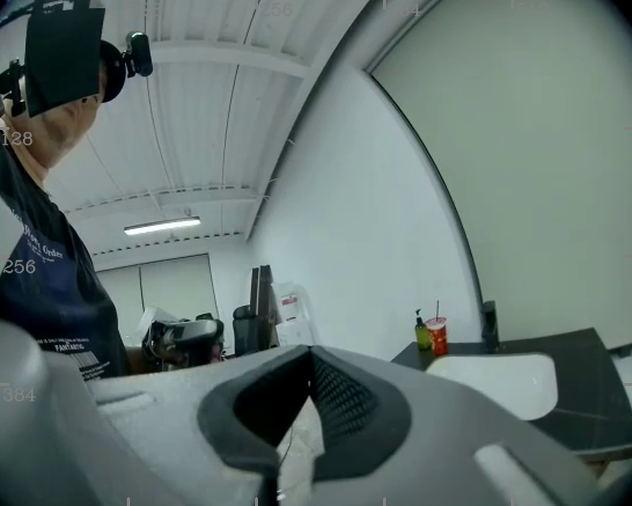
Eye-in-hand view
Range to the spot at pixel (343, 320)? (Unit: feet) About 4.4 ft.
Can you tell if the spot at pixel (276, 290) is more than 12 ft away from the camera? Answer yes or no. No.
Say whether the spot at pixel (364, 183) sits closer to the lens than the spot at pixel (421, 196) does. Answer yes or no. No.
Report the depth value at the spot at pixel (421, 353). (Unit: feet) About 2.0 ft.
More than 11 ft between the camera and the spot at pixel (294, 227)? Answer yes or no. No.
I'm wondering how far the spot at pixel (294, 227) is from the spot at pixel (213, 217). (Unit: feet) About 6.7 ft.
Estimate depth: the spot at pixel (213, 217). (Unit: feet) About 9.8 ft.
